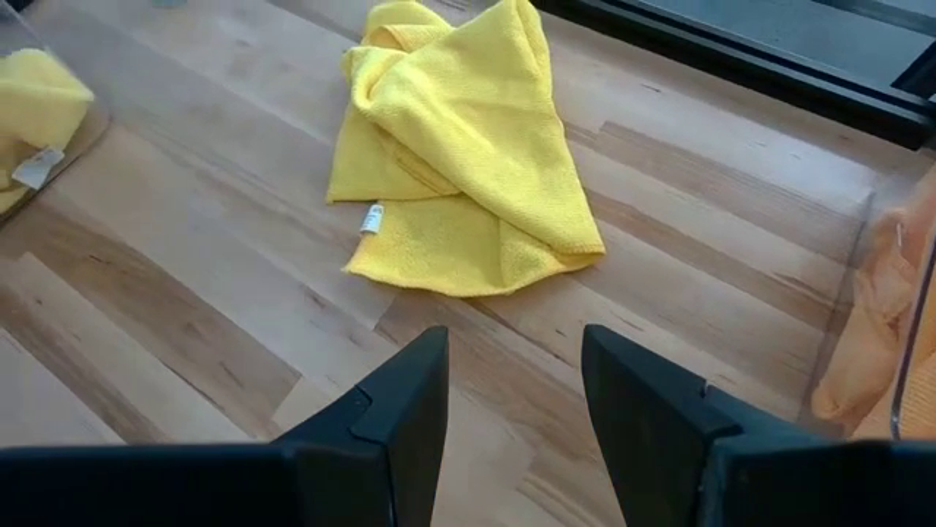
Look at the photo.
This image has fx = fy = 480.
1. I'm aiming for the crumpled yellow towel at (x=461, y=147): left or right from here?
left
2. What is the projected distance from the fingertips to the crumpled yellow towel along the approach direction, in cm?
20.2 cm
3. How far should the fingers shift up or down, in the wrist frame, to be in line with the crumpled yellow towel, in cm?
2.1 cm up
